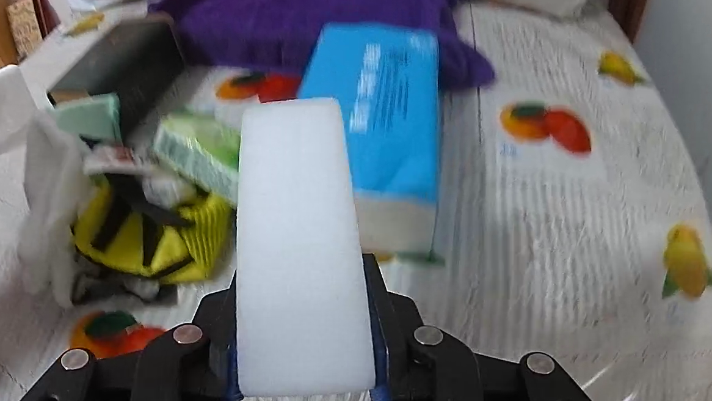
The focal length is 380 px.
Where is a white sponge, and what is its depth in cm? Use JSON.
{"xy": [301, 299], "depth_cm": 8.4}
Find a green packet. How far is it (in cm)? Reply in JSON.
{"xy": [193, 145], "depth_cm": 21.0}
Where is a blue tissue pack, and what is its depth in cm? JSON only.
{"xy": [380, 73], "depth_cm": 22.5}
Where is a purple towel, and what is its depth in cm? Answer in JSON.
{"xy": [247, 12], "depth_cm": 42.1}
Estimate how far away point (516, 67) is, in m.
0.31
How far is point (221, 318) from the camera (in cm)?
8.3
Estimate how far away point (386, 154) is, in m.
0.19
